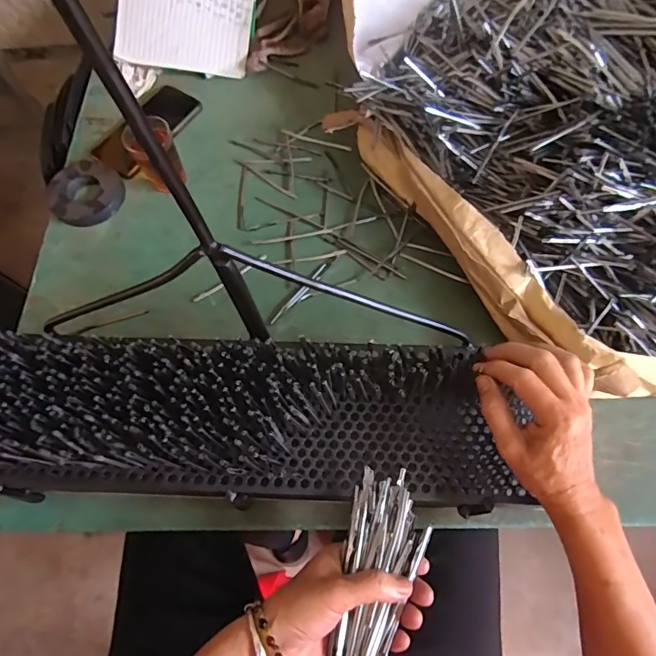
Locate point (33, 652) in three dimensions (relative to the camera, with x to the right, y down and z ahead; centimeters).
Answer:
(-62.3, 69.0, 99.1)

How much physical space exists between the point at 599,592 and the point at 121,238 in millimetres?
636

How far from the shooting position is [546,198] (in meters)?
0.473

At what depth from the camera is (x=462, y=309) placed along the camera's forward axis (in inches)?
21.33

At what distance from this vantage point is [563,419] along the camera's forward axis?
1.042ft

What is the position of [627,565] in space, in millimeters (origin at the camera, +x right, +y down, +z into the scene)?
(211, 167, 309)

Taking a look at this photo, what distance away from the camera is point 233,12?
2.391 feet

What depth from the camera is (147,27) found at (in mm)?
727

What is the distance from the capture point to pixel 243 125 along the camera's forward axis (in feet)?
2.226

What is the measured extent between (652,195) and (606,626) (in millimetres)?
398

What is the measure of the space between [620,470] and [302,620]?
0.357 metres

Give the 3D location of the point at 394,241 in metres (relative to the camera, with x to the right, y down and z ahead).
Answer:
(0.087, -0.110, 0.587)

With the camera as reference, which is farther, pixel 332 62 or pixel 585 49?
pixel 332 62

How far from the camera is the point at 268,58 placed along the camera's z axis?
2.390ft

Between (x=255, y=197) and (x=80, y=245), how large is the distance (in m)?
0.237

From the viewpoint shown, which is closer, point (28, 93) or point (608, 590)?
point (608, 590)

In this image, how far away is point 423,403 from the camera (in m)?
0.429

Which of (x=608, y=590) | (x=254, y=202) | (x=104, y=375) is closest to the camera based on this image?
(x=608, y=590)

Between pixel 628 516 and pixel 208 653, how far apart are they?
41.3 cm

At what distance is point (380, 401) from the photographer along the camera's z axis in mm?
429

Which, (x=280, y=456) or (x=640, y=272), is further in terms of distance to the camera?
(x=640, y=272)

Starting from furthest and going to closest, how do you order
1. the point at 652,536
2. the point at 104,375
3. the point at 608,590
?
1. the point at 652,536
2. the point at 104,375
3. the point at 608,590

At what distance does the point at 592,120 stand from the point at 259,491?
50.1cm
